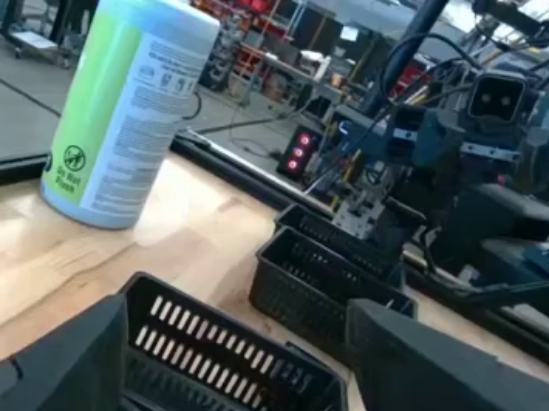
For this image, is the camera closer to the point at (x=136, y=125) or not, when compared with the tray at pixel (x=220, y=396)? Nope.
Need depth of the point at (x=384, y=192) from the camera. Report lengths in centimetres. 73.2cm.
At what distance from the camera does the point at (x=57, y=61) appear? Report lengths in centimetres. 374.1cm.
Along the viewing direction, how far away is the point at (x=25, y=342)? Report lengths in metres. 0.300m.
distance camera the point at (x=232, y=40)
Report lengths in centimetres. 457.3cm.
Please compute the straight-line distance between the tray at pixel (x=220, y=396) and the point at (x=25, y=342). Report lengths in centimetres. 13.5cm.
